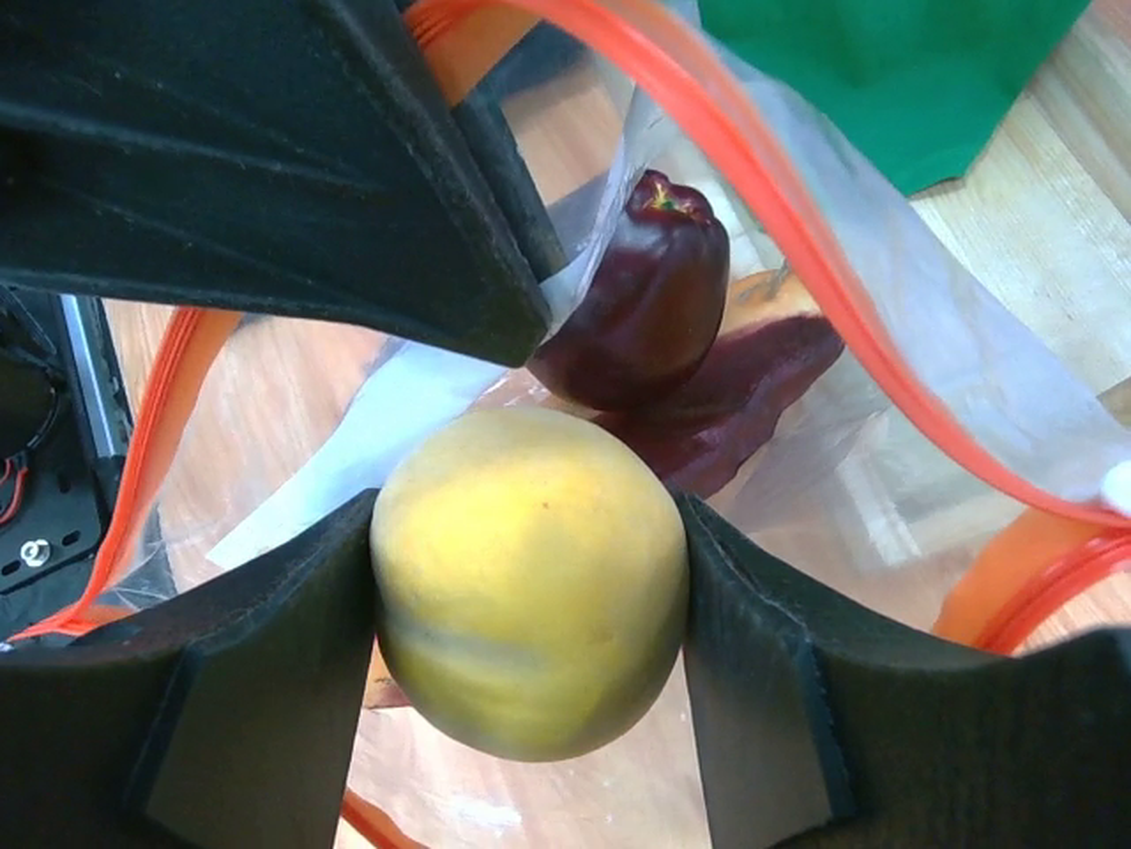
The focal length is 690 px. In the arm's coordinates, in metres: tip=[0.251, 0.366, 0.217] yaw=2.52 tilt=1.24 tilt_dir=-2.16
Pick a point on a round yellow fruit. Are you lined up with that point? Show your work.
Round yellow fruit: pixel (527, 540)
Spot straight below the gripper: (530, 510)
Gap right in the picture ≈ 0.004 m
Gap up in the picture ≈ -0.014 m
Picture right, in the arm's axes = (cos(yaw), sin(yaw)) = (cos(2.52), sin(2.52)) = (-0.813, 0.582)
Picture up, in the arm's axes = (-sin(yaw), cos(yaw)) = (-0.582, -0.813)
Move = gap right · picture right + gap up · picture up = 0.004 · (-0.813, 0.582) + (-0.014) · (-0.582, -0.813) = (0.005, 0.014) m
New position = tip + move = (0.251, 0.366) + (0.005, 0.014) = (0.256, 0.380) m
Distance to move = √(0.005² + 0.014²) = 0.015 m
Lined up (within 0.02 m)? 0.015 < 0.02, so yes
